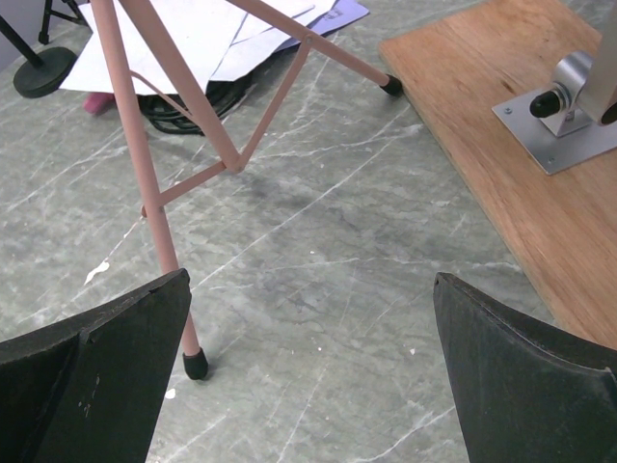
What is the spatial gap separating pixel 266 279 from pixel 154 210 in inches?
5.41

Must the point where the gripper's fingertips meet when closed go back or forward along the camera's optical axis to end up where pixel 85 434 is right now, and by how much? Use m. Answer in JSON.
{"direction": "back", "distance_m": 0.062}

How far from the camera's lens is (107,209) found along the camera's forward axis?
1.694 feet

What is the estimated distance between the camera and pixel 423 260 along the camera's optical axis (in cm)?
38.2

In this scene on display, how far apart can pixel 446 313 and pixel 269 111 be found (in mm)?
341

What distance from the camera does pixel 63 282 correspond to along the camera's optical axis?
475 millimetres

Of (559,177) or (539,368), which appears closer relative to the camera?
(539,368)

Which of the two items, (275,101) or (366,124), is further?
(366,124)

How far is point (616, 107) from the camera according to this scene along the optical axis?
0.327m

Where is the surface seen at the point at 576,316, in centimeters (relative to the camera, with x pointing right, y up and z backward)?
(20.9, -6.6, -31.5)

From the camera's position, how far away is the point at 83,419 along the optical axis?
87 mm

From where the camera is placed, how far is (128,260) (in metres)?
0.468

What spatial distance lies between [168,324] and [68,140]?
1.908ft

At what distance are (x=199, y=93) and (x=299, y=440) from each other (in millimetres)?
298

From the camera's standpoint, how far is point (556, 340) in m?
0.083

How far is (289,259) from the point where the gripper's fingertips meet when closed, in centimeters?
26.9

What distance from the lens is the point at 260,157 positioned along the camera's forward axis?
0.497m

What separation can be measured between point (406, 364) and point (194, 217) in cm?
27.9

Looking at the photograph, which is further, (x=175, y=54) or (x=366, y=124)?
(x=366, y=124)

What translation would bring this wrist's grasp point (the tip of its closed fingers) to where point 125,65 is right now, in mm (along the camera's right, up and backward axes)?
(-121, 128, -130)

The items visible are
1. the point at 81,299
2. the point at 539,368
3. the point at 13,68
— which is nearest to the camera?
the point at 539,368

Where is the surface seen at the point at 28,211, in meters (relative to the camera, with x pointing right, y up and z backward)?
(-0.362, 0.026, -0.551)

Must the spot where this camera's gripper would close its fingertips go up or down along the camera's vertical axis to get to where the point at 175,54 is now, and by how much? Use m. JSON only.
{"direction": "up", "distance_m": 0.157}

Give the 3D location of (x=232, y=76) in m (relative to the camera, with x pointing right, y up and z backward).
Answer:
(-0.095, 0.196, -0.532)

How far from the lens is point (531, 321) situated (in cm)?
9.5

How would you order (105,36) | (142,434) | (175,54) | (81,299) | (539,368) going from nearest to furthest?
1. (539,368)
2. (142,434)
3. (105,36)
4. (175,54)
5. (81,299)

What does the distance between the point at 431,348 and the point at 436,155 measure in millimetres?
204
